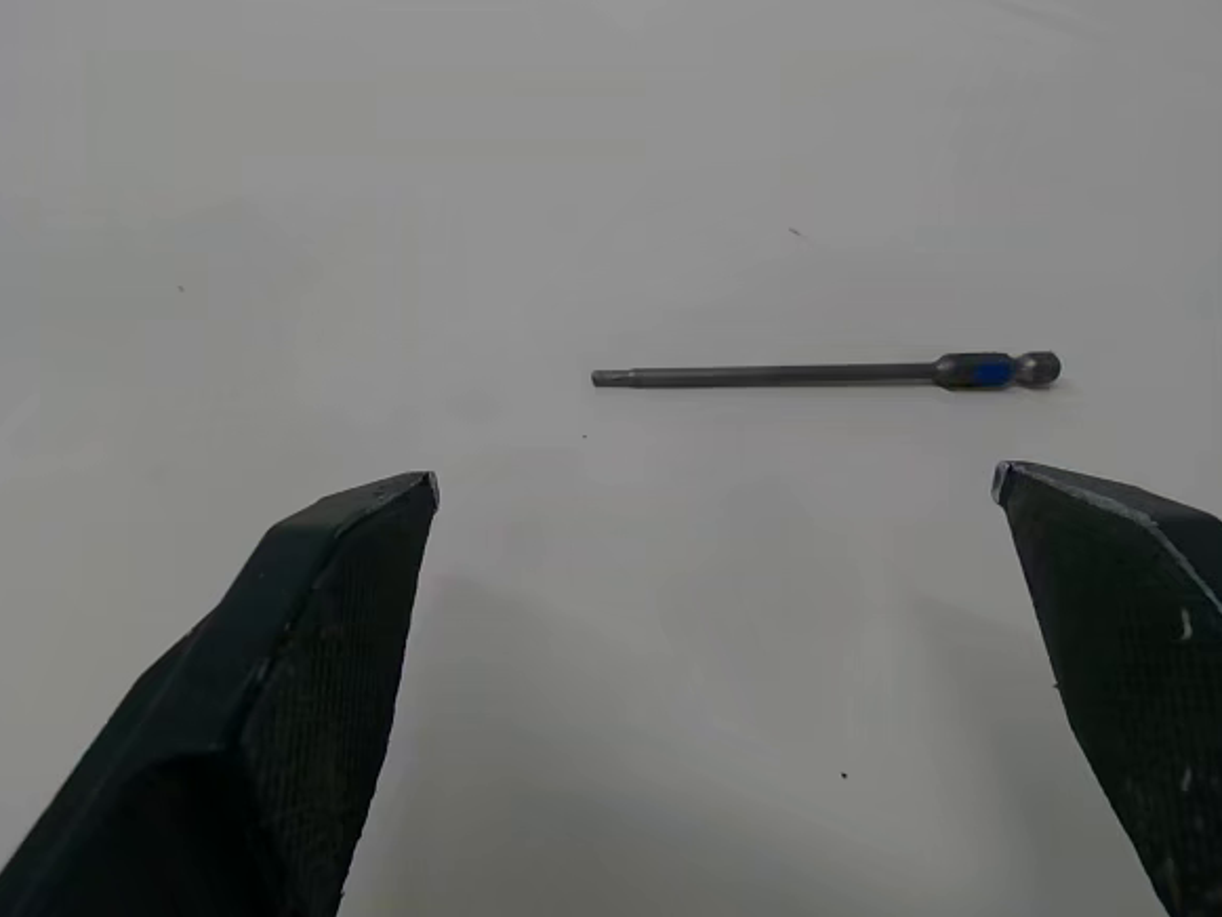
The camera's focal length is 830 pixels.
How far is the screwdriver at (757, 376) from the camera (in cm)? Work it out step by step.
Actual size ≈ 8.4 cm
Edges: (592, 380), (1058, 369)
Size in the image = sqrt((1058 - 592)^2 + (380 - 369)^2) = 466 px
Depth = focal length * actual size / size in the image = 830 * 8.4 / 466 = 15.0 cm
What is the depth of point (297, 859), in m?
0.063
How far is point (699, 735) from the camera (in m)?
0.107
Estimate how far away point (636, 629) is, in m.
0.114
